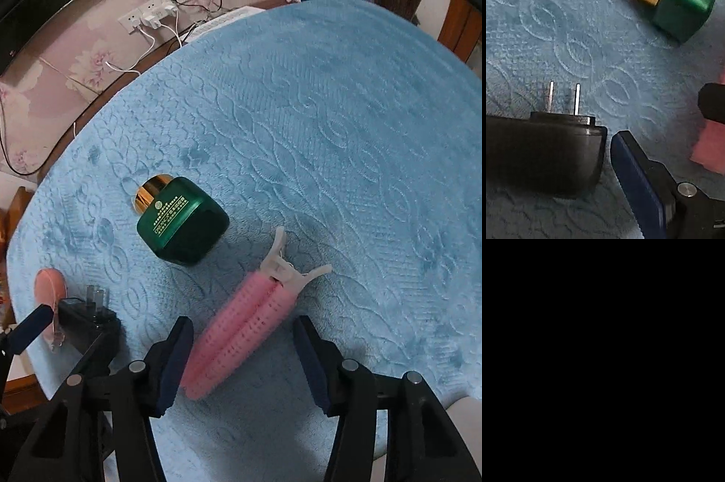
Depth to the black plug at (538, 153), please.
(1) 7.9 cm
(2) 5.5 cm
(3) 3.8 cm
(4) 11.2 cm
Answer:
(4)
I need to know: is the point at (626, 127) over 27 cm from the camera?
(1) No
(2) Yes
Answer:
(1)
distance camera the point at (683, 52)
(1) 3.8 cm
(2) 15.5 cm
(3) 1.8 cm
(4) 7.6 cm
Answer:
(2)
Which is at less depth: the point at (557, 160) or the point at (611, 235)?
(1) the point at (557, 160)
(2) the point at (611, 235)
Answer:
(1)
Where along the depth axis is the point at (506, 33), counting from the camera?
(1) 5.6 cm
(2) 20.2 cm
(3) 13.2 cm
(4) 8.6 cm
Answer:
(3)
How far does the camera sit from the point at (688, 111)?
(1) 10.5 cm
(2) 15.4 cm
(3) 22.6 cm
Answer:
(2)
